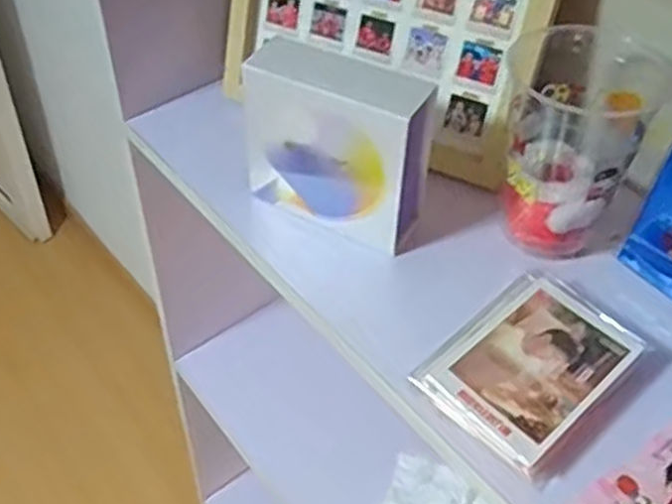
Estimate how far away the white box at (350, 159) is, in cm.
46.9
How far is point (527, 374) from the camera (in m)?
0.390
